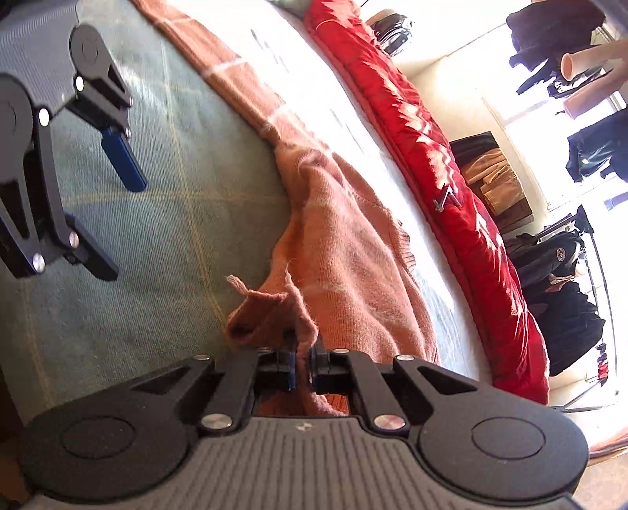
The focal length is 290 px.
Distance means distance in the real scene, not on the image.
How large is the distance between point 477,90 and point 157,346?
2.75 meters

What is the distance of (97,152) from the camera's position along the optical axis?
0.18 metres

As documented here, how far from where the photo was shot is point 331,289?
187mm

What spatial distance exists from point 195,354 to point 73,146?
7.79 inches

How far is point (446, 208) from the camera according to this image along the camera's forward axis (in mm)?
730

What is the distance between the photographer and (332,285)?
189 mm

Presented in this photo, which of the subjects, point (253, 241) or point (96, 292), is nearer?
point (96, 292)

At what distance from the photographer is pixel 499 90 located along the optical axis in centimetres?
168.7

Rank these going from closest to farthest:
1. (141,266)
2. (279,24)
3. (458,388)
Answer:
1. (458,388)
2. (141,266)
3. (279,24)

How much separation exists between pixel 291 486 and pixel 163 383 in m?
0.05

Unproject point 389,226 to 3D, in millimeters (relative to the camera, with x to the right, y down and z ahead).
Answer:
(136, -69, 447)

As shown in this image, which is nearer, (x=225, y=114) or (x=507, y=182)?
(x=225, y=114)

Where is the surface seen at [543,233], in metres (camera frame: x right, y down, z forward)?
(1.533, -0.235, 1.403)

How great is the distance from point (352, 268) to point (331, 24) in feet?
3.57

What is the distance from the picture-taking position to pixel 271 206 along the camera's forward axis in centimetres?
30.9

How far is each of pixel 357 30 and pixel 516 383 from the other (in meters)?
1.44

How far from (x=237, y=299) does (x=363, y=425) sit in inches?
7.47

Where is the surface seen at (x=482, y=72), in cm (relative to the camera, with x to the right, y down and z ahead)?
(153.5, -169.1, 173.0)

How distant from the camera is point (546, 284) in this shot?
4.608ft

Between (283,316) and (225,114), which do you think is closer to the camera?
(283,316)

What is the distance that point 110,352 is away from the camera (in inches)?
5.97

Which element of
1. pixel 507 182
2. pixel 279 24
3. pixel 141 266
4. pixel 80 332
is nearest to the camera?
pixel 80 332

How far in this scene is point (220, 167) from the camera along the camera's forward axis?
0.28 meters
